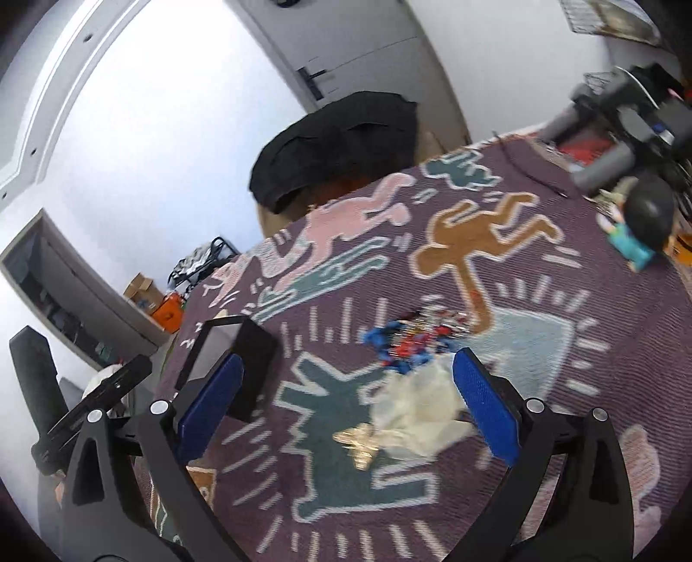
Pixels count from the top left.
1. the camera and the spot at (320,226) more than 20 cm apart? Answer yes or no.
Yes
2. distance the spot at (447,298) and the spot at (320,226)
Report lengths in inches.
11.1 in
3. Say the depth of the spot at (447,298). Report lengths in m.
0.246 m
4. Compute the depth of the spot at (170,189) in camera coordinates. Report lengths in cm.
155.9 cm
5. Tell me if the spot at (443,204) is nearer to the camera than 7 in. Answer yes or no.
No
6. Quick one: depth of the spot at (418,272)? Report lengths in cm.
28.8 cm
